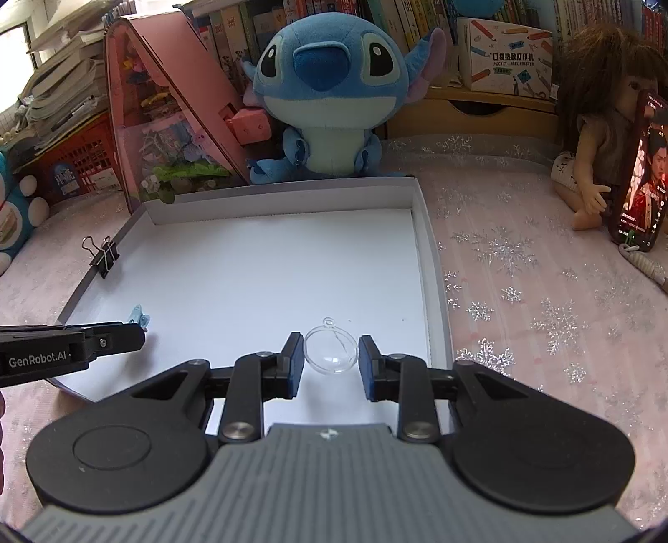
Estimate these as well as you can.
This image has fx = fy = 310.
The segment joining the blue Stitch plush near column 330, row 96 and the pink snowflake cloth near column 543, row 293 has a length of 232mm.
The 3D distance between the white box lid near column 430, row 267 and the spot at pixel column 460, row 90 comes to 255mm.
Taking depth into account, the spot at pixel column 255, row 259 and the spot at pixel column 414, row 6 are 371mm apart.
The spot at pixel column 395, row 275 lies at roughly 229mm from the camera.
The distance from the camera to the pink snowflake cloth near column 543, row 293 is 197mm.
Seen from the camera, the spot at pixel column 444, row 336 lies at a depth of 157mm.
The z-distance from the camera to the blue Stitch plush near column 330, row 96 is 233mm.
